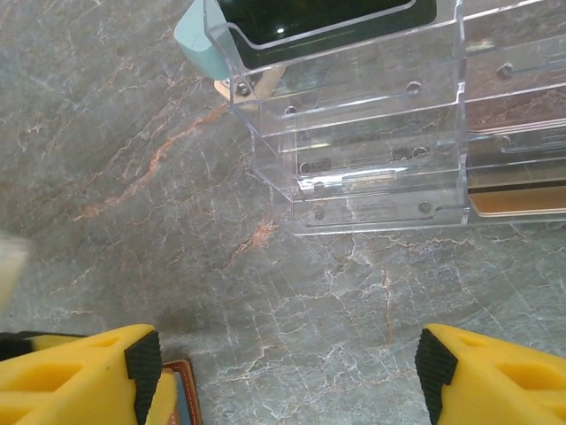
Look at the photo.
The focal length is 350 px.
In the left-right direction, how far is the tan strip at pixel (517,202) from the fingers? Measure in centimetres. Answer in JSON. Count left as positive.
=> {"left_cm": -11.6}
Do you know how far the fingertips are from the organiser at pixel (354,115)? Measure in centimetres. Answer in JSON.
=> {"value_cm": 12.1}
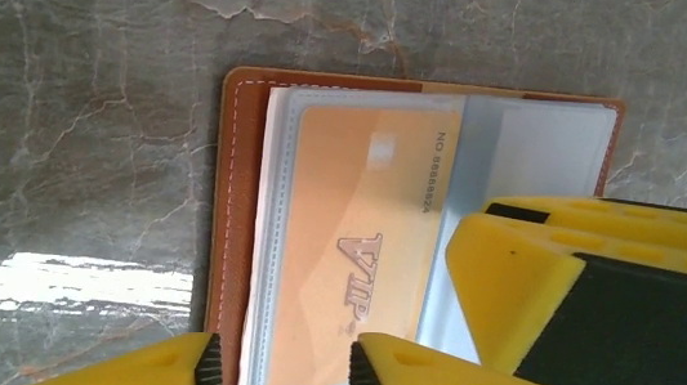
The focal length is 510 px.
In the left-right direction, how far is the card holder at pixel (231,232) from the fingers? Measure in centimetres. Answer in JSON. Positive means left.
=> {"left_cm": 1.4}
Do you know how far the fingertips are from the gold card at pixel (349,245)? Measure in centimetres. Answer in JSON.
=> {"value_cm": 5.3}
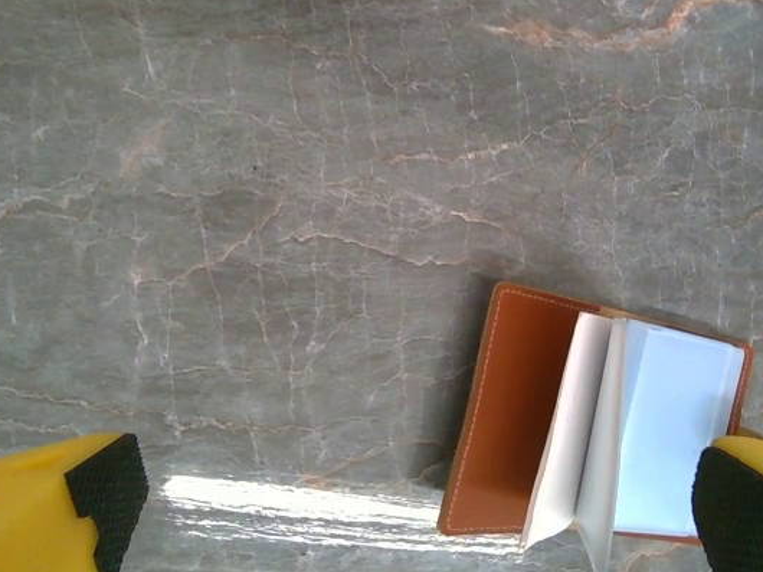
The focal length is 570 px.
In the left-right direction, how far is the card holder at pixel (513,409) from the fingers? Measure in centimetres. Answer in JSON. Positive means left.
=> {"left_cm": -4.0}
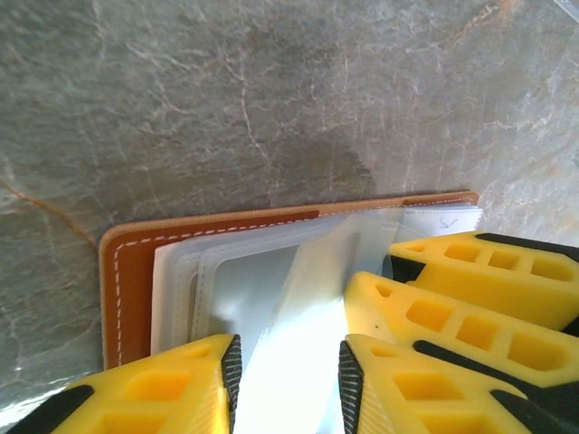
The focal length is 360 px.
In the left-right direction, how far is the greyish rectangle at pixel (249,294) from the fingers? Measure in centimetres. Answer in JSON. Positive means left.
=> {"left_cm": 1.2}
